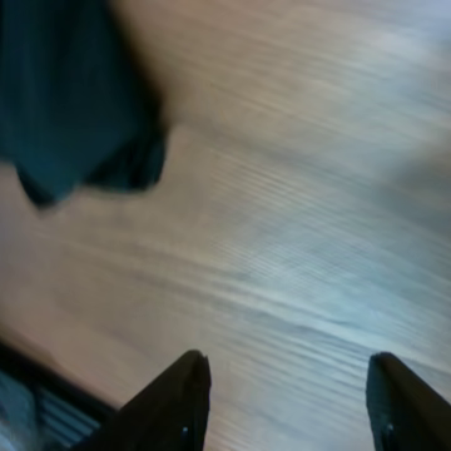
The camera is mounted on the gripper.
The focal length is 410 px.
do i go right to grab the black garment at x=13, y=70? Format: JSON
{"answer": false}
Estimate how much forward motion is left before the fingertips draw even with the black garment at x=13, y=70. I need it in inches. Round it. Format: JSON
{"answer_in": 9}
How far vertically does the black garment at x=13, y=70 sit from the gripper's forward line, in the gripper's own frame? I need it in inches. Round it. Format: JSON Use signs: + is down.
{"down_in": -2}
